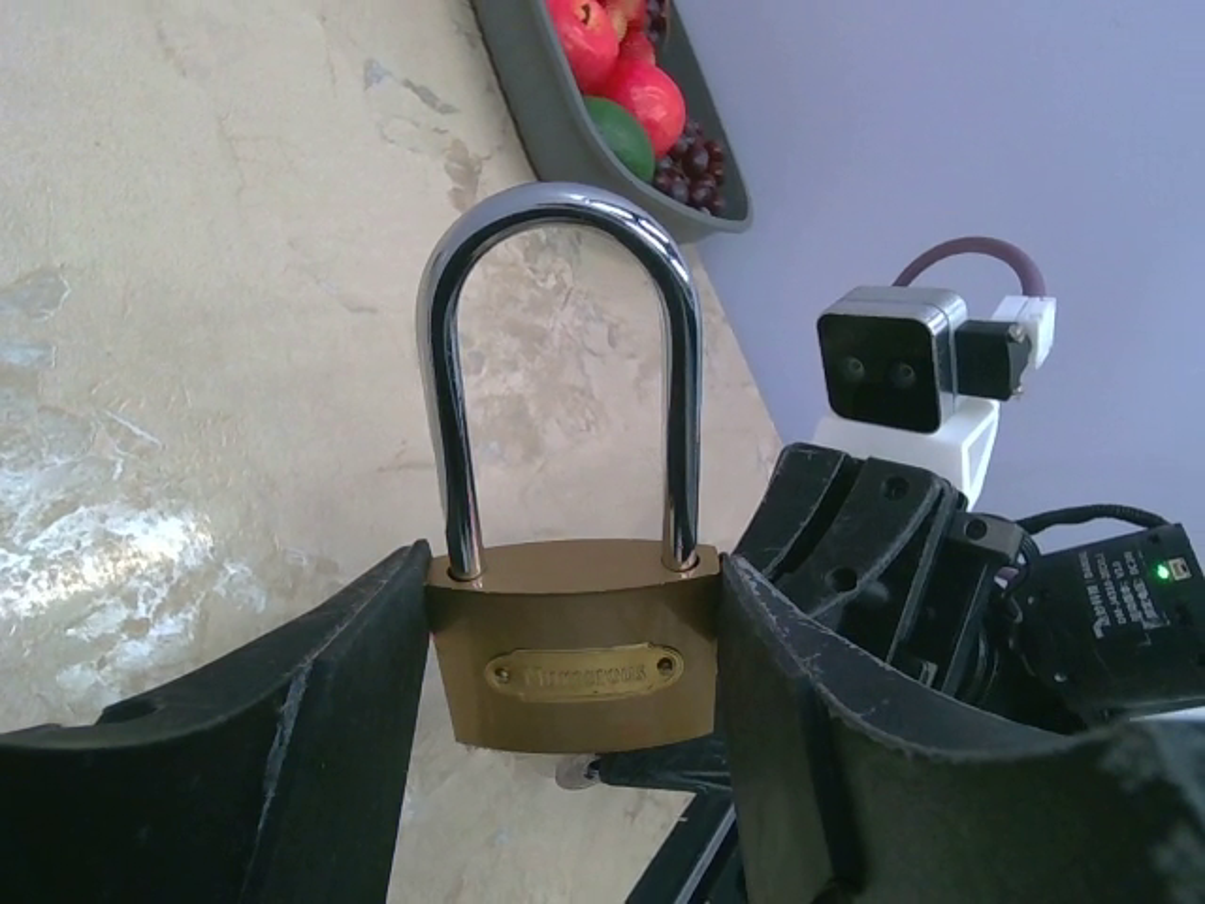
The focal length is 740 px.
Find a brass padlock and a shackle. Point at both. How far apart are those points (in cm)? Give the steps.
Brass padlock: at (575, 645), depth ≈ 13.6 cm
Shackle: at (520, 208), depth ≈ 12.2 cm
Gap across the image ≈ 7.7 cm
Depth gap = 13.6 - 12.2 = 1.4 cm
Distance = √(gap across the image² + depth gap²) = √(7.7² + 1.4²) = 7.8 cm
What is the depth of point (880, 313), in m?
0.229
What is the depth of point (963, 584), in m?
0.215
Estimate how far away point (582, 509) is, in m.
0.428
